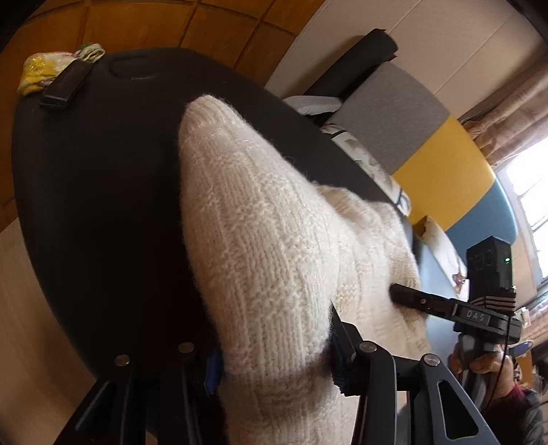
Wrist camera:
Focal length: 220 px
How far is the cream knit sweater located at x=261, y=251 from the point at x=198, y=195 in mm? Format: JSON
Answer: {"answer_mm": 42}
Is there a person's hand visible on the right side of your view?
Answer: Yes, there is
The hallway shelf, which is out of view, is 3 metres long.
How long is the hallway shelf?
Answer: The hallway shelf is 3 metres long.
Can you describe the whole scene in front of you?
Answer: A pale, fuzzy piece of fabric hangs in front of me, draped down from a raised peak over a black surface with a rounded edge. Behind it there is seating with grey, yellow and blue sections, along with wood panelling and a bright window with a curtain. On the right, a person's hand is holding a black device.
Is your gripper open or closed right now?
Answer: Closed on some fabric
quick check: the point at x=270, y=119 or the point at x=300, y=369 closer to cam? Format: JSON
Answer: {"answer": "point at x=300, y=369"}
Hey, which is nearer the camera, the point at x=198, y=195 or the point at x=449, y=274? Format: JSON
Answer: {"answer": "point at x=198, y=195"}
